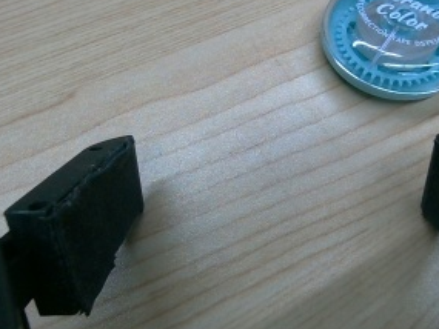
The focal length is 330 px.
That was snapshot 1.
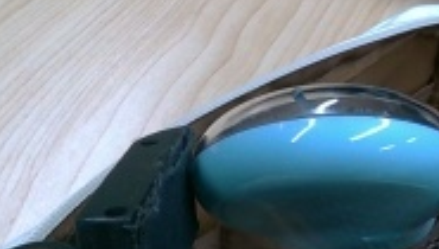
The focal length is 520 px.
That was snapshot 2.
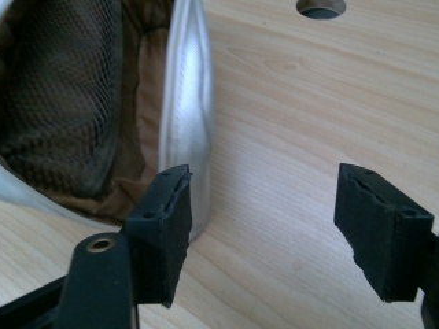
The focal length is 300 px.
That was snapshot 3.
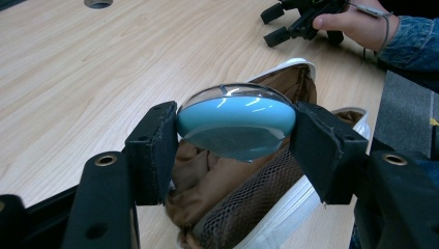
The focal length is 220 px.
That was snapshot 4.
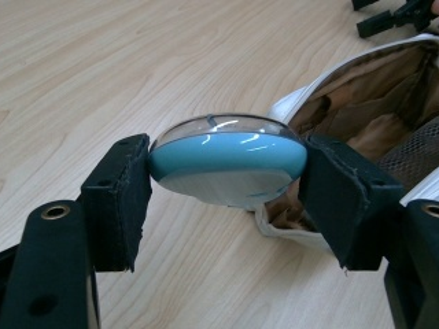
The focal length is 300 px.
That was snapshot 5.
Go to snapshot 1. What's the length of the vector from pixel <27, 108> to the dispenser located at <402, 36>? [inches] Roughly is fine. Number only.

5

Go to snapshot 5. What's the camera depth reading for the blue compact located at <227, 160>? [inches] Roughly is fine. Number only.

3

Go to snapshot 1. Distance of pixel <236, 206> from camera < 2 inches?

no

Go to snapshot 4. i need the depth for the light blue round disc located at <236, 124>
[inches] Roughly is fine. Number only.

3

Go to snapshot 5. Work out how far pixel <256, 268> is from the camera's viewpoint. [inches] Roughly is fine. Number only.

9

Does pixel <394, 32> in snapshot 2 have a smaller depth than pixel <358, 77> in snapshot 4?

yes

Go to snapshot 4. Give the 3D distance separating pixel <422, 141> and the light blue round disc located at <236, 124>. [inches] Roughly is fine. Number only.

71

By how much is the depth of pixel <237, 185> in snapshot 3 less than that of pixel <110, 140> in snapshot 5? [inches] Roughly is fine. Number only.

3

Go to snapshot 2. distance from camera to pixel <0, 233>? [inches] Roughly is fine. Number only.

9

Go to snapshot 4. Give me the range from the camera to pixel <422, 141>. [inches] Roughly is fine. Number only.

54

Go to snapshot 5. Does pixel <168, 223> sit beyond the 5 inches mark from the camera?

yes

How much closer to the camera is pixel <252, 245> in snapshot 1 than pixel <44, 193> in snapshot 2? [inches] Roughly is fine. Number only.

6

